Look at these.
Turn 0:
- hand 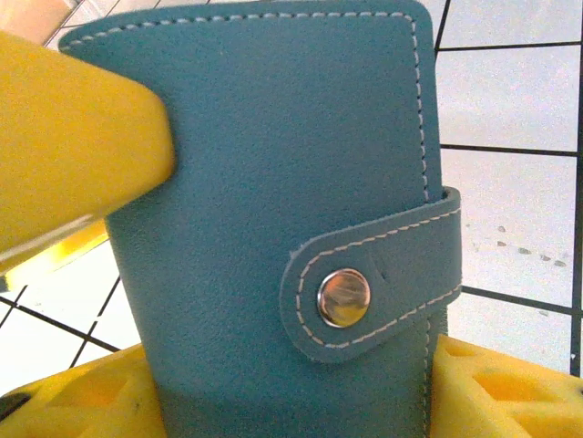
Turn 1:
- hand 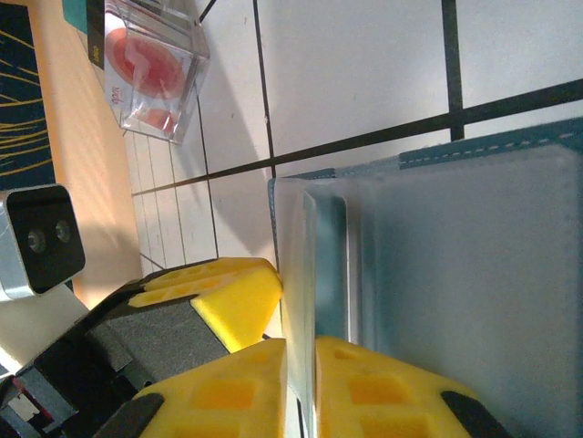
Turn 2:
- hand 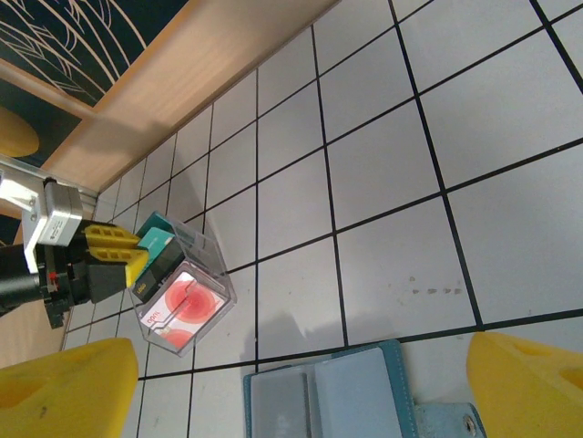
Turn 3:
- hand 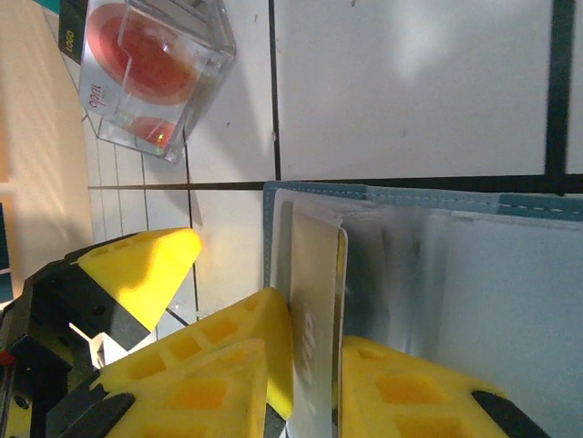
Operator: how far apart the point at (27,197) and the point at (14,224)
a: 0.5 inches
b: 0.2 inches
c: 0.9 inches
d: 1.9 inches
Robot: d
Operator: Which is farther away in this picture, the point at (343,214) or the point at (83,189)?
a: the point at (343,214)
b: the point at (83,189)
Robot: b
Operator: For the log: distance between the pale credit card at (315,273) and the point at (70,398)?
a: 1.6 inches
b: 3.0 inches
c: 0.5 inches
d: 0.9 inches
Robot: b
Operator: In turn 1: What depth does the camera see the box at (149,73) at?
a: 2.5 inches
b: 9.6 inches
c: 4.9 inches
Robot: b
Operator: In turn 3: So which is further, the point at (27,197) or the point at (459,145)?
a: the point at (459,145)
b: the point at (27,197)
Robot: b
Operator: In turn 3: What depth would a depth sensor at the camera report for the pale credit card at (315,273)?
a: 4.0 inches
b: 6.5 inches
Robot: a
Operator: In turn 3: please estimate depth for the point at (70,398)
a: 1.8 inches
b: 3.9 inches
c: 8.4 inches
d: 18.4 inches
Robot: b
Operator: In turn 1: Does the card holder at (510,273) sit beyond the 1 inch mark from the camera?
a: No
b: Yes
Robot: b
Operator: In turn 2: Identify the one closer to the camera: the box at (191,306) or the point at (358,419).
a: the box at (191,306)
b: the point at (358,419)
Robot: b
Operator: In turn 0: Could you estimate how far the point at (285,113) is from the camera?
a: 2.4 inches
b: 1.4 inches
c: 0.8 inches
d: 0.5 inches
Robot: a
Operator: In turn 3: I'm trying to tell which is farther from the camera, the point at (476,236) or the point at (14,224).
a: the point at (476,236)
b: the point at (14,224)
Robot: b
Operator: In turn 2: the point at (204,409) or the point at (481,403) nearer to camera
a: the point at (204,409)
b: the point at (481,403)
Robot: b
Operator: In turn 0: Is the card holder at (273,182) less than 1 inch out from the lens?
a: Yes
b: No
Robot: b
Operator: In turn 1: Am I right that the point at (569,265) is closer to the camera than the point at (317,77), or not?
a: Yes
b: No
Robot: a
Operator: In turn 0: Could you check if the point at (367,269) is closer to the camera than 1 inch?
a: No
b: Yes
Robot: a
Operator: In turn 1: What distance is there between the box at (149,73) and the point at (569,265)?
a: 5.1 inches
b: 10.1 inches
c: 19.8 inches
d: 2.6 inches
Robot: b
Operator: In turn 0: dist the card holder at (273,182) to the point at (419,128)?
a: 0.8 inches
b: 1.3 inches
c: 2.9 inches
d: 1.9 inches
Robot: b
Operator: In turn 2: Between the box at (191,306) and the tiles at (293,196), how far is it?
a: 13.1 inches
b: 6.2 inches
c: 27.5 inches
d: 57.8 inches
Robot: b
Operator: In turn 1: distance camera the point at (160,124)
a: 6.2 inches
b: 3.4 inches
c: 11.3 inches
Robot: c
